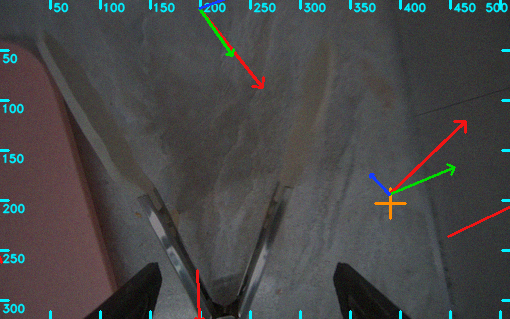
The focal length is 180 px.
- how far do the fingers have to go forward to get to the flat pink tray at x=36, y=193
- The approach depth from the fingertips to the flat pink tray at x=36, y=193 is about 2.1 in.
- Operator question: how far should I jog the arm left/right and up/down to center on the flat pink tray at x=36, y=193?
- The horizontal and vertical correction to target the flat pink tray at x=36, y=193 is 6.1 in left and 0.6 in up.
